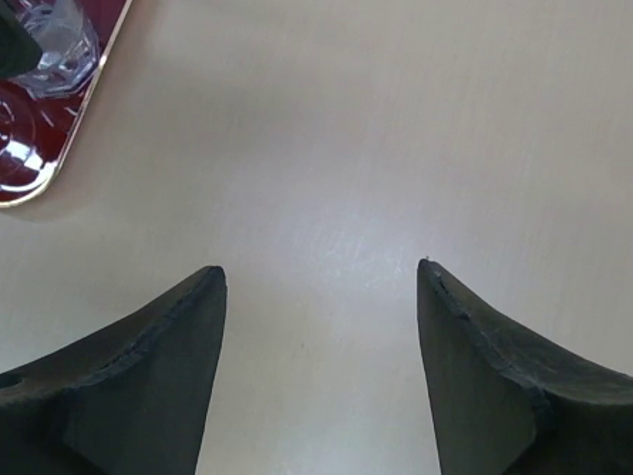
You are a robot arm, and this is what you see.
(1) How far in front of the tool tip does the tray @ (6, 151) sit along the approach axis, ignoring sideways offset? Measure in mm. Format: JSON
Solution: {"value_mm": 127}
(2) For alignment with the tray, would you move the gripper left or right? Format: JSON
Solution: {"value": "left"}
